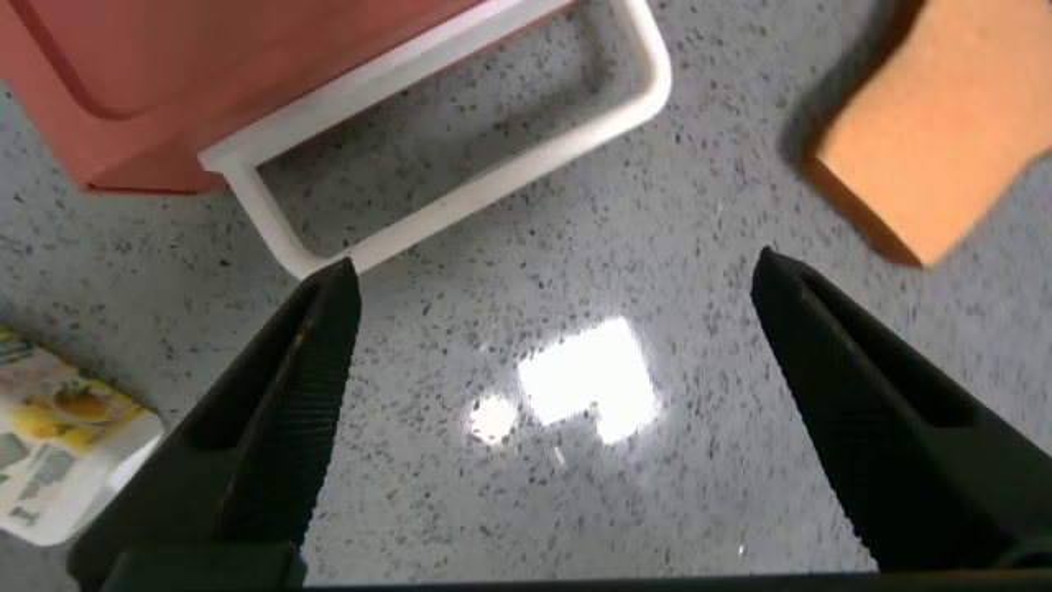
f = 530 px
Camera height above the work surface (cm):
22.6
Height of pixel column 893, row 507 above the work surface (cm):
16.0
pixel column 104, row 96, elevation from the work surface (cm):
7.5
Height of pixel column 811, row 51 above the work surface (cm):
0.0
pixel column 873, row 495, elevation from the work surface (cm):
15.6
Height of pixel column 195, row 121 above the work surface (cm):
7.7
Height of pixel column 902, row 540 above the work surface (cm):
16.3
